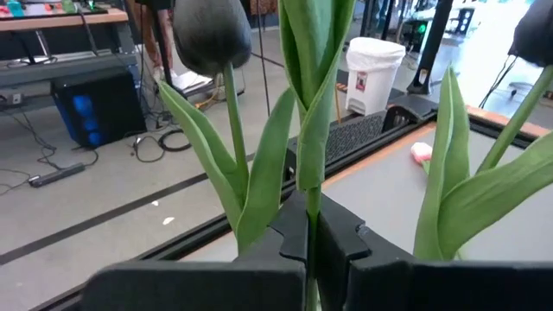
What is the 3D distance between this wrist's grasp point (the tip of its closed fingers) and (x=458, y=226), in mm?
64

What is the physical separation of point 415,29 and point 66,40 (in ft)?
13.452

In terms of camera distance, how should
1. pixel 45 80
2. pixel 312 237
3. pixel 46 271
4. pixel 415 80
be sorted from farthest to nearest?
pixel 415 80 → pixel 45 80 → pixel 46 271 → pixel 312 237

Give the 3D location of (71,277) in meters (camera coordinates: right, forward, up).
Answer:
(-0.907, 1.210, -0.522)

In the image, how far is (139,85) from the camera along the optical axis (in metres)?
2.100

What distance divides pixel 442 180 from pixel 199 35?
112mm

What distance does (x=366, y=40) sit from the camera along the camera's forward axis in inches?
91.97

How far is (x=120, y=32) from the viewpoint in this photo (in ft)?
6.490

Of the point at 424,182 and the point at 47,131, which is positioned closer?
the point at 424,182

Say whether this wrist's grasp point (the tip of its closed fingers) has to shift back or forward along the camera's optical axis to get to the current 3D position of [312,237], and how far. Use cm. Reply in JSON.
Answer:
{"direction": "back", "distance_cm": 2.2}

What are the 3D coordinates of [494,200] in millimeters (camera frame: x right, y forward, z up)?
(83, 106, -16)

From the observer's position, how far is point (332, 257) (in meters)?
0.070

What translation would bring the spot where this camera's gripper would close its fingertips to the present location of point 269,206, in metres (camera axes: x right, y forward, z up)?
(-0.014, 0.013, -0.002)

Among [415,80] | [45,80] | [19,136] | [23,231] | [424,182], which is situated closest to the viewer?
[424,182]

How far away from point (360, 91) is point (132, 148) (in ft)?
6.133

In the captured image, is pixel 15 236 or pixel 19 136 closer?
pixel 15 236

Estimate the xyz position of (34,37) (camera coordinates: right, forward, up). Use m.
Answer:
(-1.837, 2.091, 0.911)

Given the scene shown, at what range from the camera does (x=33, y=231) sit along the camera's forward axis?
55.68 inches

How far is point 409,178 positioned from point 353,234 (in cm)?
46.6

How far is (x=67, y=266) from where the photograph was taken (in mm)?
1257

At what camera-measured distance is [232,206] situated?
0.413 feet

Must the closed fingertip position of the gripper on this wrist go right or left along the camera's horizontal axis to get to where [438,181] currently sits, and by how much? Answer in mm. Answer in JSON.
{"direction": "right", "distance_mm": 56}

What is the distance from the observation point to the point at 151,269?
3.4cm

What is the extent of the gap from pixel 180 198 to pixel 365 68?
1.698 meters

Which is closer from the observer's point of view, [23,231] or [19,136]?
[23,231]

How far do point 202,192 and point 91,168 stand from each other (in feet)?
2.689

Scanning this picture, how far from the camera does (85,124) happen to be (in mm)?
1876
